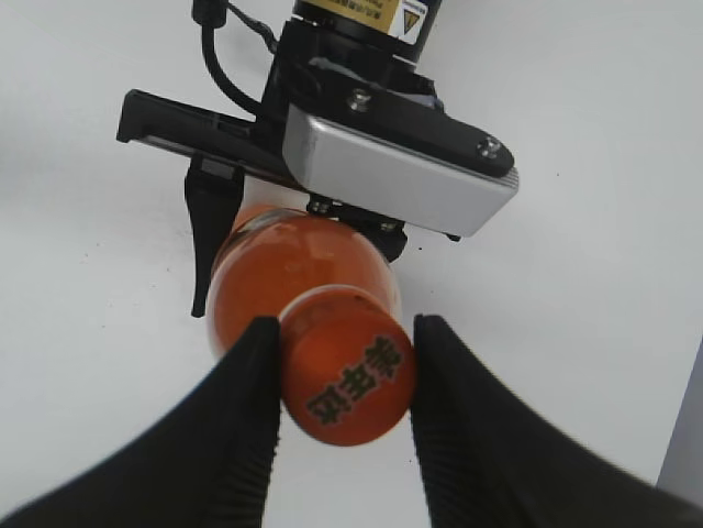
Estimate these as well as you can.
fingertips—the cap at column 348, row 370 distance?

Approx. 0.012 meters

